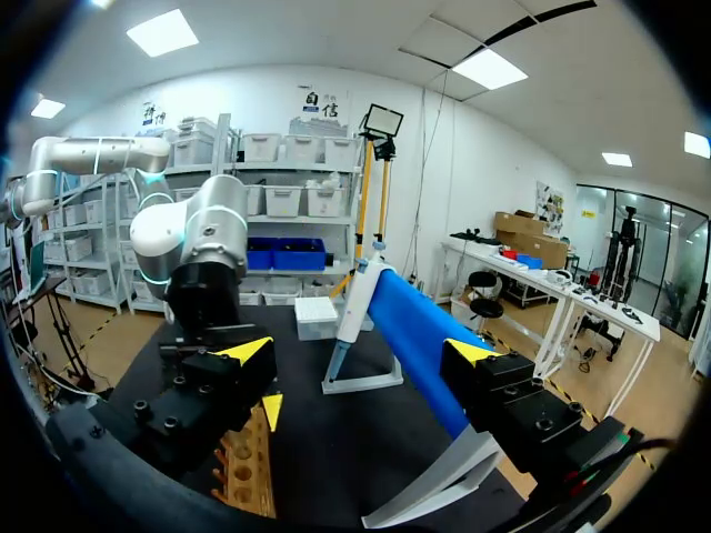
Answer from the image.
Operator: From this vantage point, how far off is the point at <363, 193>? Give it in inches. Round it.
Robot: 67 in
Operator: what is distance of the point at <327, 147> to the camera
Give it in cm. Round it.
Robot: 168 cm
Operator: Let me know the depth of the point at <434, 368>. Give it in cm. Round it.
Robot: 17 cm
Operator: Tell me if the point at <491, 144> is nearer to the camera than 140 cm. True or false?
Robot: false
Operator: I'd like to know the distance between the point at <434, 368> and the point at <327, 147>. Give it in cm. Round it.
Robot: 183 cm
